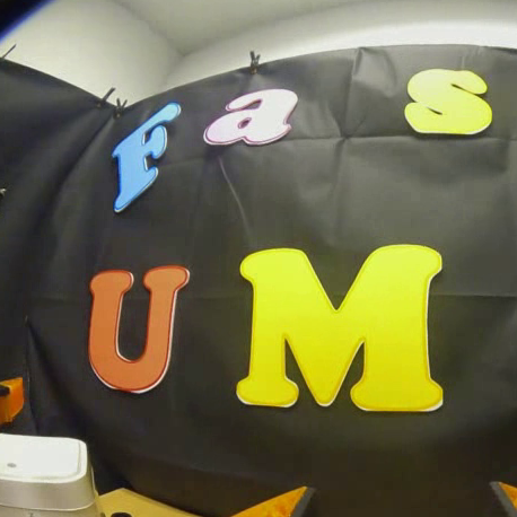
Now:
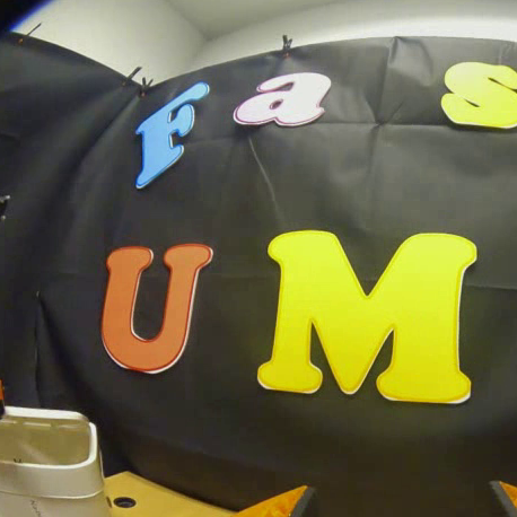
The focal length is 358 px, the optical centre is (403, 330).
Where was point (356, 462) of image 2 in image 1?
[337, 471]
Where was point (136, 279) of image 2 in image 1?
[118, 302]
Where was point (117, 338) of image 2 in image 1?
[104, 359]
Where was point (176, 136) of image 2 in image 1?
[150, 158]
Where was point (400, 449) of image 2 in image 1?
[378, 458]
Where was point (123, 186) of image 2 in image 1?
[102, 210]
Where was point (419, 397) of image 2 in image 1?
[392, 407]
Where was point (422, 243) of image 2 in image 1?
[388, 255]
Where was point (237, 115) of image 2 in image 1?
[207, 136]
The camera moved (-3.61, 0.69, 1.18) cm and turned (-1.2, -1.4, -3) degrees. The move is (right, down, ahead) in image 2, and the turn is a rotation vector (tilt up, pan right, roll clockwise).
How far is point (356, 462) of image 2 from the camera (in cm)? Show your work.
Match in image 1: (337, 471)
Lens distortion: too large to triangulate
Depth by eye: about 58.5 cm
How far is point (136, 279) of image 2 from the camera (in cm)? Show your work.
Match in image 1: (118, 302)
Lens distortion: too large to triangulate
Depth by eye: about 64.1 cm
